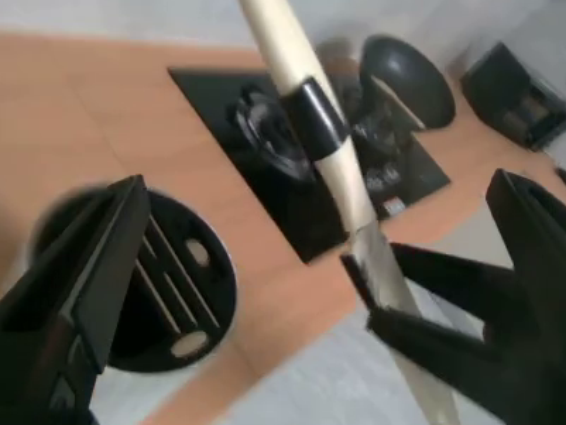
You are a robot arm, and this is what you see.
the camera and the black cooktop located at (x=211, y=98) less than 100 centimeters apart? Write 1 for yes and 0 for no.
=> 1
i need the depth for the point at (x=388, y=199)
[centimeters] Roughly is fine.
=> 89
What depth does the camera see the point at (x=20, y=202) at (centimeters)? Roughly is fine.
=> 49
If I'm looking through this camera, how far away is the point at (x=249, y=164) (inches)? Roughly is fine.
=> 29
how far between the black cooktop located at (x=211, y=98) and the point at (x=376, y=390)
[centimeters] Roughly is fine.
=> 127
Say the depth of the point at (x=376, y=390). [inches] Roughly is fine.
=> 65
